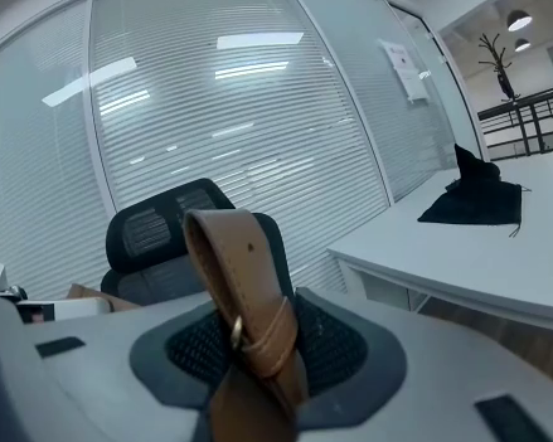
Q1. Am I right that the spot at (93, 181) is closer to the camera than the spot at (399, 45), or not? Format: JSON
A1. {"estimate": true}

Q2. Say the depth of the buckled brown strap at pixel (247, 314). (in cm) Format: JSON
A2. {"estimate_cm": 8.0}

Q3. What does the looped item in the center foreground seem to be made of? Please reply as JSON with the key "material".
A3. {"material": "leather or imitation leather"}

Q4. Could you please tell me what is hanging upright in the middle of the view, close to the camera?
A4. A brown strap

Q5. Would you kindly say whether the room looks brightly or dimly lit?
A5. Brightly lit

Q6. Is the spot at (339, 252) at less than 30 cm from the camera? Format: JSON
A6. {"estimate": false}

